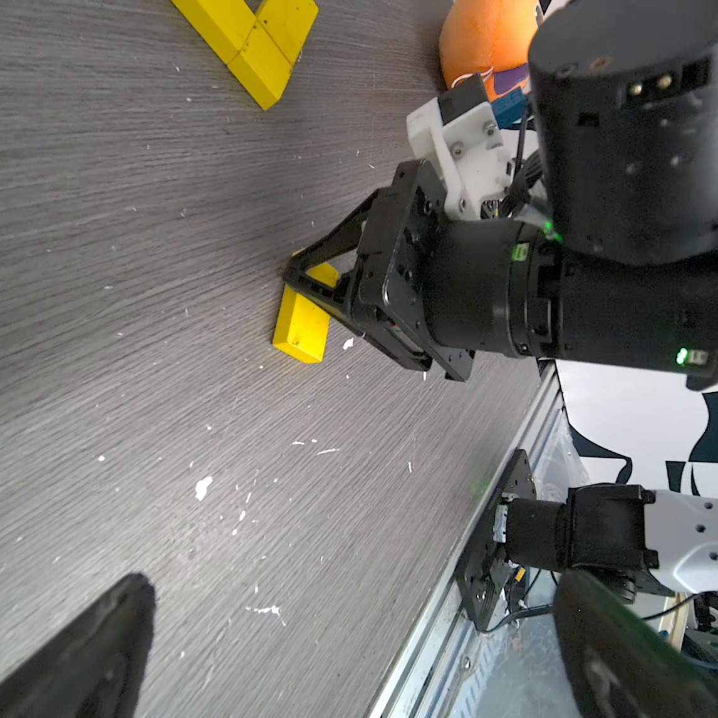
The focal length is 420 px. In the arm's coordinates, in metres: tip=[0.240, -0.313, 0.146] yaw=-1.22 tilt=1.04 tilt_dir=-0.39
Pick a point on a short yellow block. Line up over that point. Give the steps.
Short yellow block: pixel (262, 69)
Going straight down, the gripper lands at: (115, 537)
Error right in the image ≈ 0.045 m
Error up in the image ≈ 0.239 m
Image right, in the arm's axes = (cos(yaw), sin(yaw)) = (cos(-1.22), sin(-1.22)) = (0.344, -0.939)
Image up, in the arm's axes = (-sin(yaw), cos(yaw)) = (0.939, 0.344)
Move = error right * image right + error up * image up = 0.045 * (0.344, -0.939) + 0.239 * (0.939, 0.344) = (0.240, 0.040) m
New position = tip + move = (0.240, -0.313) + (0.240, 0.040) = (0.480, -0.273) m
Distance to move = sqrt(0.240^2 + 0.040^2) = 0.243 m
Lined up already (within 0.02 m)? 0.243 >= 0.02, so no
